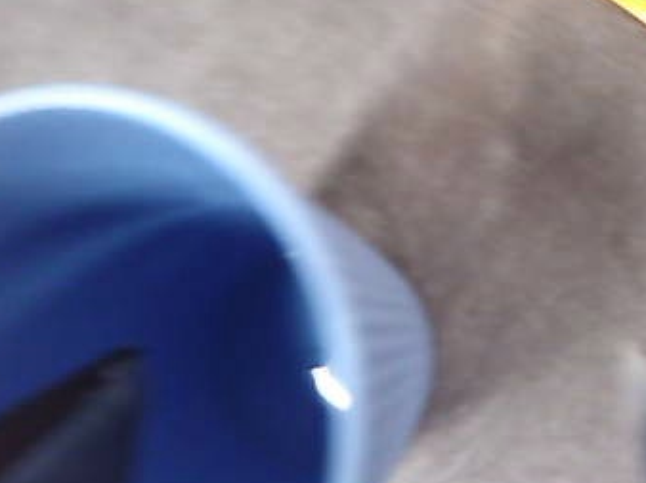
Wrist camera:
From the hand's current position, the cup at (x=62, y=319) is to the left.
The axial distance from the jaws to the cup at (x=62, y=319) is 2.3 cm.
